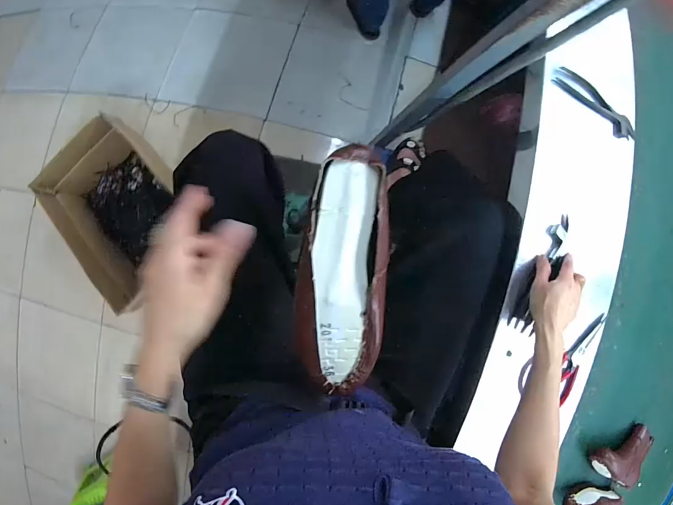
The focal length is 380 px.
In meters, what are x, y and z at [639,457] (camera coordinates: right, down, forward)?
(0.664, 0.406, 0.532)

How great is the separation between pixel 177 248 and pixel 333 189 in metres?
0.14

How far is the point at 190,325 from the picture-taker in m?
0.28

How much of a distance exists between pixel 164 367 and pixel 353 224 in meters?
0.20

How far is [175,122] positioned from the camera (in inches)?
44.70

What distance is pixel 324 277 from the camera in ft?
1.10

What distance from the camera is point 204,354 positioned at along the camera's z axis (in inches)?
18.63

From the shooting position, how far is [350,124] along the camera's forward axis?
124.0 centimetres

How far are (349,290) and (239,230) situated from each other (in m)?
0.11

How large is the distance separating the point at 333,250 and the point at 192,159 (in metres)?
0.24

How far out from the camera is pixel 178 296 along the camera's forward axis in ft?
0.93

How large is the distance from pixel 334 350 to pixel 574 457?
1.924ft

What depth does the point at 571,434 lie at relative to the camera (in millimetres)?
549

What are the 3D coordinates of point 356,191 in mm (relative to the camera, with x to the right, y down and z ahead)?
(18, -55, 340)

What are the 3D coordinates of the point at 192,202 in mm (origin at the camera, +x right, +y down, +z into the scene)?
(-125, -46, 317)

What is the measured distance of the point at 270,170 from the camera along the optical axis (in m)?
0.49

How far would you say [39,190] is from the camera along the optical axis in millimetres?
731

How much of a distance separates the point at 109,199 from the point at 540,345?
1202 millimetres
